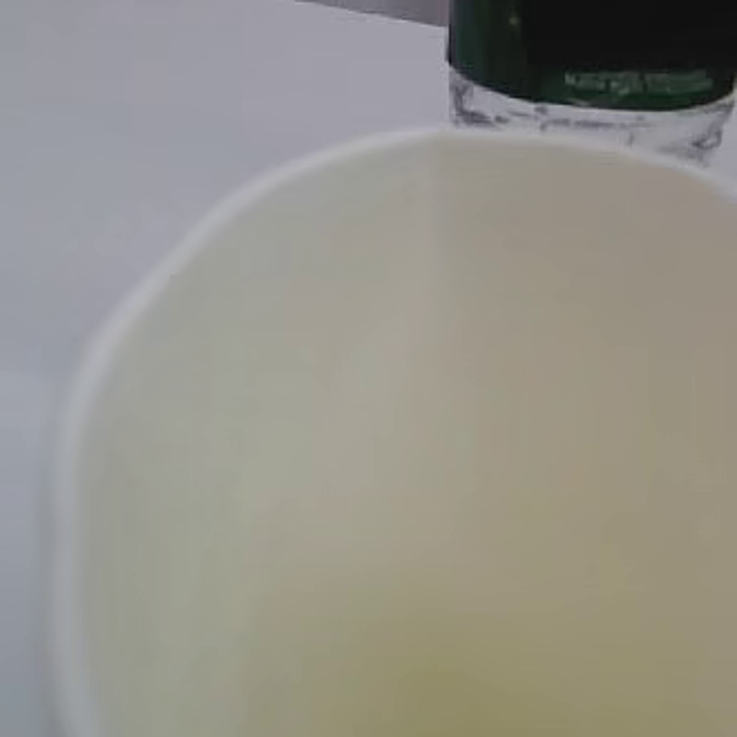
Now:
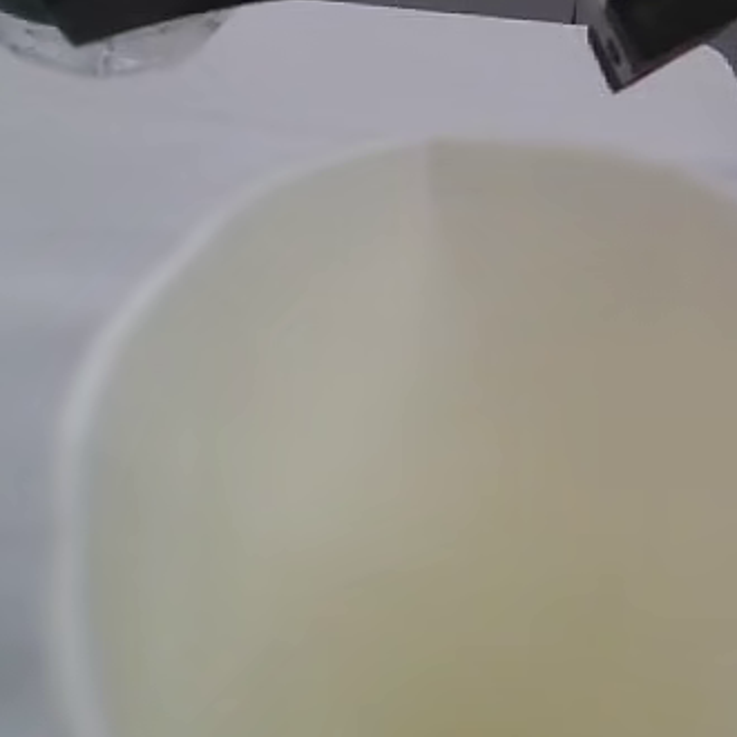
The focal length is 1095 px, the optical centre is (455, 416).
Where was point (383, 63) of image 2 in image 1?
out of view
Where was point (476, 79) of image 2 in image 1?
out of view
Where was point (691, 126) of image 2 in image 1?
out of view
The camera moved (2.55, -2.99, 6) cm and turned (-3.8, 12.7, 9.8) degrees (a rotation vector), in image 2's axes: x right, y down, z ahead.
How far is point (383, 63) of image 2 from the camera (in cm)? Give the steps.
Match in image 1: out of view, so can't triangulate
Estimated depth ≈ 41.6 cm
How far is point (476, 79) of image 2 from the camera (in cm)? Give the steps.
Match in image 1: out of view, so can't triangulate
Estimated depth ≈ 41.2 cm
